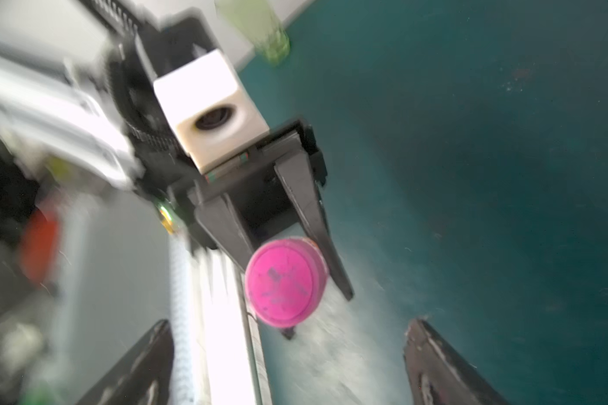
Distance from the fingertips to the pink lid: 3.2cm.
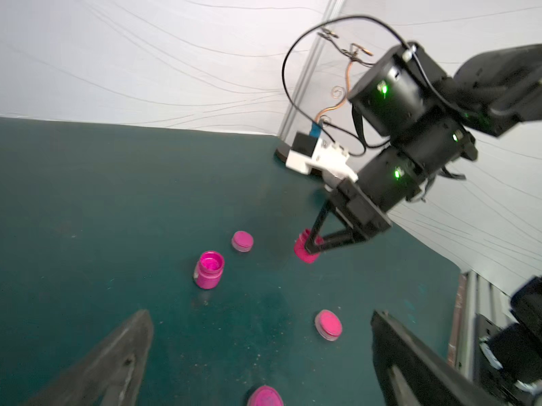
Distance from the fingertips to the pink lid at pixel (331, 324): 24.4cm.
